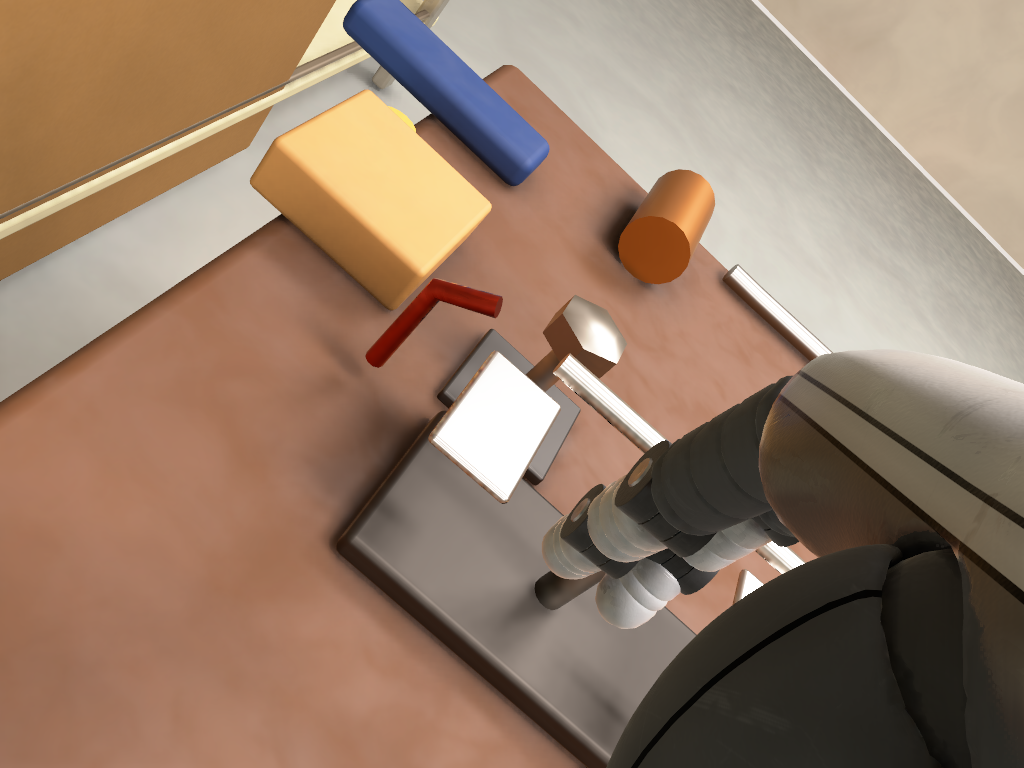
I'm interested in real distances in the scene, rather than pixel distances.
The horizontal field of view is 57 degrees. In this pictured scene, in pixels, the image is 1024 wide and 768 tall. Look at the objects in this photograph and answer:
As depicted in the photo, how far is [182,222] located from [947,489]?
1521 mm

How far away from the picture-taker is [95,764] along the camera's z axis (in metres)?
0.289

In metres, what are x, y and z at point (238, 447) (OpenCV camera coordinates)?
(-0.113, 0.026, 0.386)

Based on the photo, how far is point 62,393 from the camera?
35.2cm

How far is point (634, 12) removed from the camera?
11.187 feet

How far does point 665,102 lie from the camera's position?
3081 millimetres

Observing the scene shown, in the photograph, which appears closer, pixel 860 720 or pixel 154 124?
pixel 860 720

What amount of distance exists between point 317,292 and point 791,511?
15.04 inches

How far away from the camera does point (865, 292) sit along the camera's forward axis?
3.220 metres

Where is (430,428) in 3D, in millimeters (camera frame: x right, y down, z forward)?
(-38, 21, 441)

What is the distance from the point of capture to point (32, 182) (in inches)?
40.31

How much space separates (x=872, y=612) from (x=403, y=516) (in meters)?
0.331

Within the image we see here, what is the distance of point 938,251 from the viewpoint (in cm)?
409.1

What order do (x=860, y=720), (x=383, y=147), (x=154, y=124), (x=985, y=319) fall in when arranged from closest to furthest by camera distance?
1. (x=860, y=720)
2. (x=383, y=147)
3. (x=154, y=124)
4. (x=985, y=319)

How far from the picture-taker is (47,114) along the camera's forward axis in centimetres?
94.0

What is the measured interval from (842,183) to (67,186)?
130.80 inches

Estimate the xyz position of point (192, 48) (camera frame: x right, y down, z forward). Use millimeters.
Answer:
(-378, -396, 1103)

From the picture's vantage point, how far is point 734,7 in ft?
14.203

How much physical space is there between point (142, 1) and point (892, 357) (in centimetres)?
98.3

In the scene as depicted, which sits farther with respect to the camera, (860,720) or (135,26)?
(135,26)

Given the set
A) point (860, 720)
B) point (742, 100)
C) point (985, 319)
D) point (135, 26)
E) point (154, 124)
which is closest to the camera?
point (860, 720)

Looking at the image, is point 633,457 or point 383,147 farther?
point 633,457
